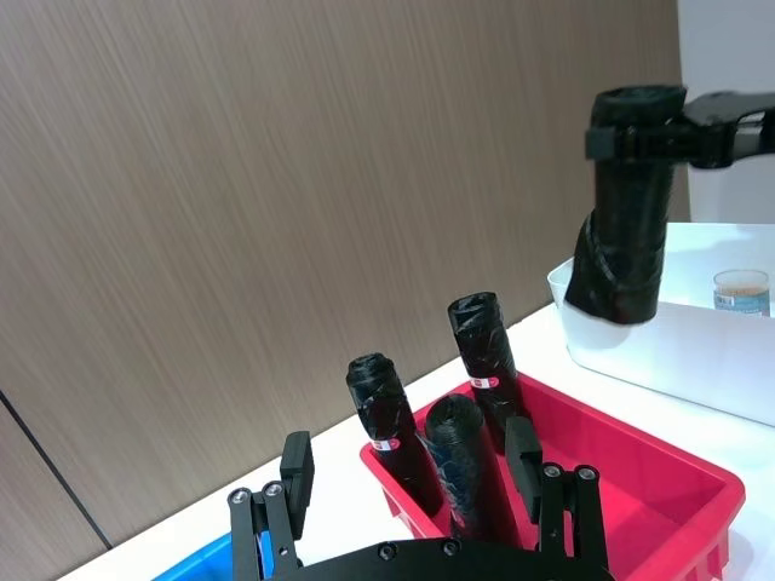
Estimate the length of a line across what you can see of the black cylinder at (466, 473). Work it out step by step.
Real size ≈ 3.8 cm
Endpoints: (441, 482), (497, 464)
Apparent size = √((497 − 441)² + (482 − 464)²) = 59 px
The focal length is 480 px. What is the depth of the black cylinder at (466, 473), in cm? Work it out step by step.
Distance = focal length × real size / apparent size = 480 × 3.8 / 59 = 30.9 cm
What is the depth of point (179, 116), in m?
0.474
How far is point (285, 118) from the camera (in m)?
0.519
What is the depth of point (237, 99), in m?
0.495
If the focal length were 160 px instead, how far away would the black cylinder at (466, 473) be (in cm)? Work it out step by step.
Distance = focal length × real size / apparent size = 160 × 3.8 / 59 = 10.3 cm
